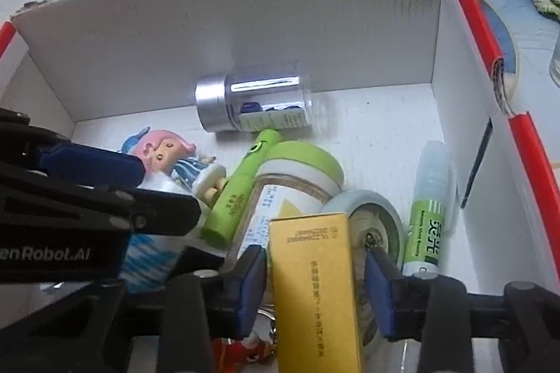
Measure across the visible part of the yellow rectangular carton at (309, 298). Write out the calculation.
True size ≈ 2.6 cm
Opposite edges: (274, 302), (354, 295)
Size in the image = √((354 − 274)² + (302 − 295)²) = 80 px
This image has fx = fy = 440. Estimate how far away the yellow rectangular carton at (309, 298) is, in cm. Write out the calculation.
Distance = focal length × true size ÷ size in the image = 440 × 2.6 ÷ 80 = 14.3 cm
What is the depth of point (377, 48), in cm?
27.2
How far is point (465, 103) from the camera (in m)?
0.213
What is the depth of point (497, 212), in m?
0.178
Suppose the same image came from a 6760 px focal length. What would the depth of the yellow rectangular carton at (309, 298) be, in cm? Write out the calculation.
Distance = focal length × true size ÷ size in the image = 6760 × 2.6 ÷ 80 = 219.7 cm
